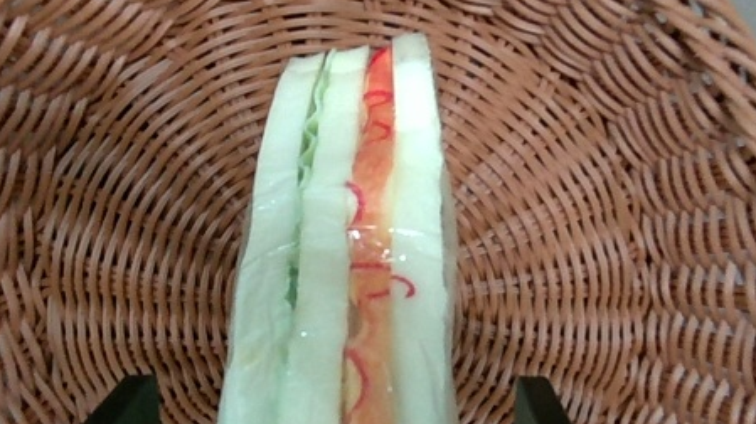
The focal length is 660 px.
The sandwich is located 3.1 cm from the end effector's fingertips.
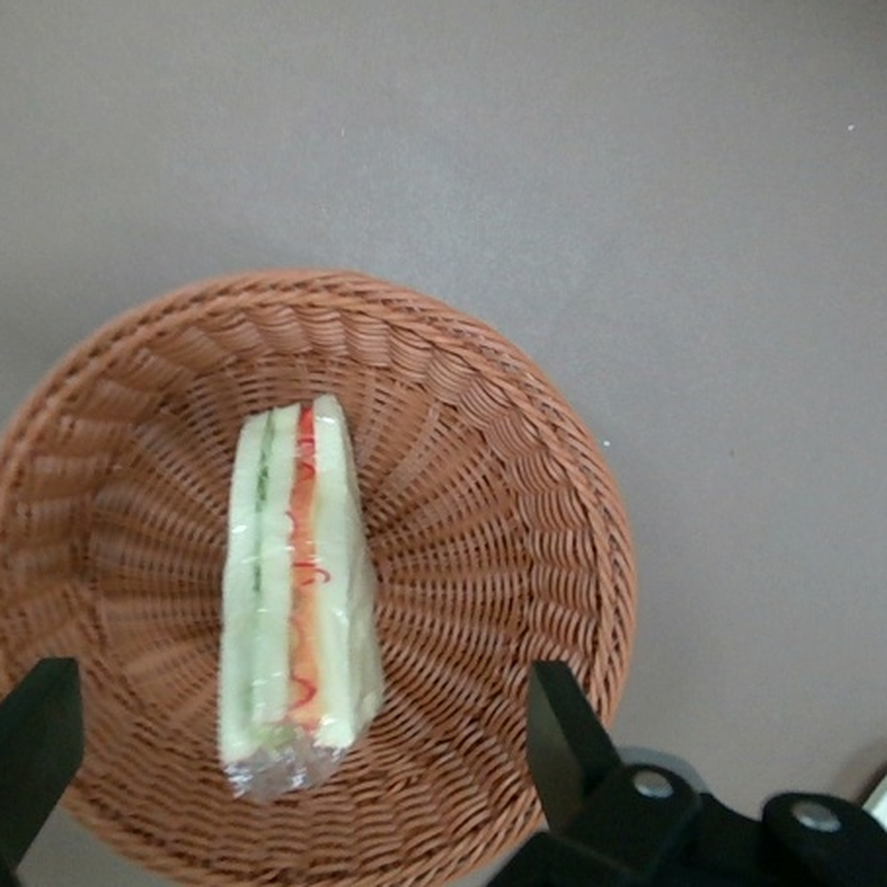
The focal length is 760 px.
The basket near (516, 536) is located 22.1 cm from the end effector's fingertips.
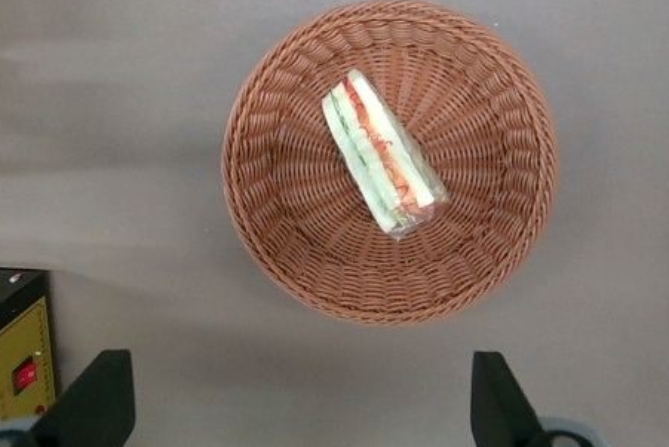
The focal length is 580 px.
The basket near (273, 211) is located 39.6 cm from the end effector's fingertips.
